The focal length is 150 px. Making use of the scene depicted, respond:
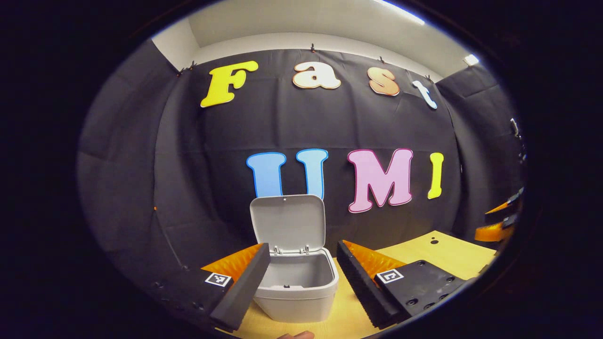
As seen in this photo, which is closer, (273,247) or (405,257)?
(273,247)

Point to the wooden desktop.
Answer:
[452,256]

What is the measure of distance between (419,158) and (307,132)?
59.9 centimetres

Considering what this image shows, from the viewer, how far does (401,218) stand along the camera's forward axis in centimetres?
61.9

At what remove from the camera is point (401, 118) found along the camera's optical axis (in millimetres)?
603

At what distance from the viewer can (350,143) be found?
0.615 m

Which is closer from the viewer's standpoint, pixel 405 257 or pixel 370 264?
pixel 370 264

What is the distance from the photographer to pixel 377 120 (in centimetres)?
60.9

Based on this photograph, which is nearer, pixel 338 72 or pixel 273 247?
pixel 273 247

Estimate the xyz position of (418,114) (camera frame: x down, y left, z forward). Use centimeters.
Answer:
(-37.7, -66.6, 59.7)

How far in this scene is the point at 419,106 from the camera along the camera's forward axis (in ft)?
1.945

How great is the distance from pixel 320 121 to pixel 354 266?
2.054 feet

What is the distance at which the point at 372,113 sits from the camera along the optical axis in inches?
23.99

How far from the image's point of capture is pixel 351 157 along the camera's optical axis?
2.008 feet

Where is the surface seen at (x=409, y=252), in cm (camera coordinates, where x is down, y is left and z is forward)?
(47.6, -57.2, 53.4)

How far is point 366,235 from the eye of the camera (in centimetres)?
63.4

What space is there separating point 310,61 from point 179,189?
98.5 cm

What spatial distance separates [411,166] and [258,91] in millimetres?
847
